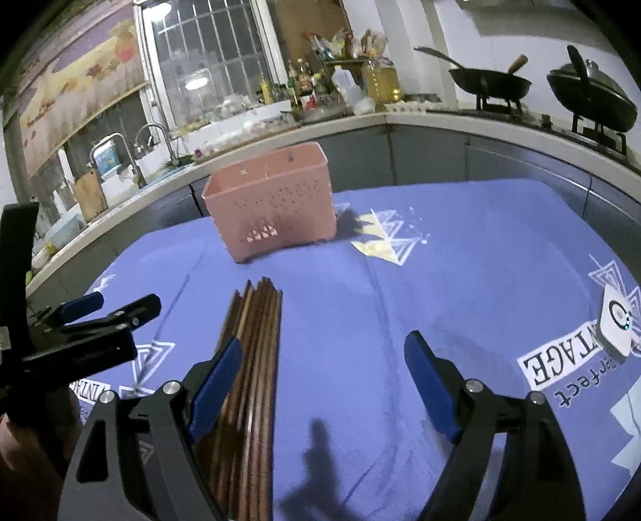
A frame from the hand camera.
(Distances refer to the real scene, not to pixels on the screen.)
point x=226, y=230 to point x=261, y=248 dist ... 2.2 inches
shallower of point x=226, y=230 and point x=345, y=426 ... Point x=345, y=426
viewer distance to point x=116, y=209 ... 24.7 inches
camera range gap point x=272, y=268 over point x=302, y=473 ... 7.0 inches
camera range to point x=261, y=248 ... 12.9 inches
